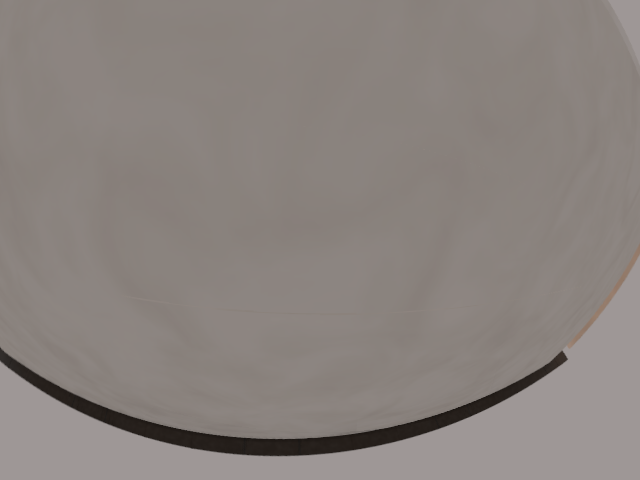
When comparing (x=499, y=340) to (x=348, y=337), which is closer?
(x=348, y=337)

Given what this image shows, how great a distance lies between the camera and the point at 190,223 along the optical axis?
1.263 ft

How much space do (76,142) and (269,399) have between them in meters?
1.040

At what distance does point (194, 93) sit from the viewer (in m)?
0.272

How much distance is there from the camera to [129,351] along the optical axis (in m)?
0.599

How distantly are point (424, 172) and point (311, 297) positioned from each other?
0.337 m

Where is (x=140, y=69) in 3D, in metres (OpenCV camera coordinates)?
(-0.266, -0.253, 0.230)

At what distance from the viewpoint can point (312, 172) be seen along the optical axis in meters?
0.365

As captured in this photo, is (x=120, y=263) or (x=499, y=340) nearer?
(x=120, y=263)

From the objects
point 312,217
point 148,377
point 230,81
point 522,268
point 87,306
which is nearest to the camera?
point 230,81

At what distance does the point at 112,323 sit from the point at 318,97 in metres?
0.791

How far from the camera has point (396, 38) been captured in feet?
0.843

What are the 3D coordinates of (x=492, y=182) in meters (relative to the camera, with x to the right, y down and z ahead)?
(0.354, -0.118, 0.406)

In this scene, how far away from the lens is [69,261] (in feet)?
1.258

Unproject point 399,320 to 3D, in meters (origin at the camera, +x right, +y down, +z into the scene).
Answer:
(0.213, 0.216, 0.609)

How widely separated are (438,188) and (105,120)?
1.947ft

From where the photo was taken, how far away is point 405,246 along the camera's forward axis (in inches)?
18.42

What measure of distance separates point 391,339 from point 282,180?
1.817 ft

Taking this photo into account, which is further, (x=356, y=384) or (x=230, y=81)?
(x=356, y=384)

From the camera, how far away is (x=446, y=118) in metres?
0.331

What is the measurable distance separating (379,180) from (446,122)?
156 millimetres

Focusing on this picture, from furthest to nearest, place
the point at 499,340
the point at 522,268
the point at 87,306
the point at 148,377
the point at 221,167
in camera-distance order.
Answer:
the point at 499,340, the point at 148,377, the point at 522,268, the point at 87,306, the point at 221,167

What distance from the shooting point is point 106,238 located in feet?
1.219
